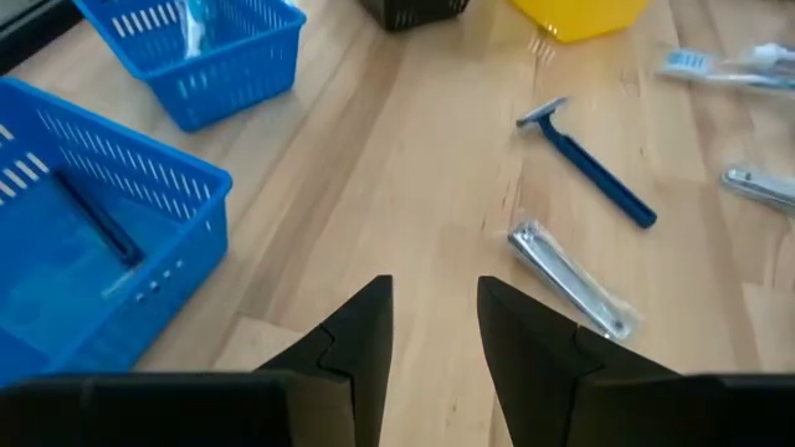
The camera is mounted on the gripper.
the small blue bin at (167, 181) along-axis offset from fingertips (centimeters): 11
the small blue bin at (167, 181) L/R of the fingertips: left
